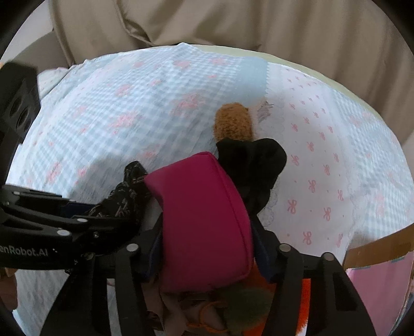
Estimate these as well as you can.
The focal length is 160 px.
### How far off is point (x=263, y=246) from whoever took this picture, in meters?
I'd say 0.074 m.

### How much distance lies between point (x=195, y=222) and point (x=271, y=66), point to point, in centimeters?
It's about 37.9 cm.

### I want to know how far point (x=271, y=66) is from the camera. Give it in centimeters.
Around 28.4 cm.

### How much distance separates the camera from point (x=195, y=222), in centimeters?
I'd say 8.5 cm.

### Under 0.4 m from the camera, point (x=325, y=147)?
Yes.

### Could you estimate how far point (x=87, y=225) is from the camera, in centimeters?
Looks like 7.7 cm.

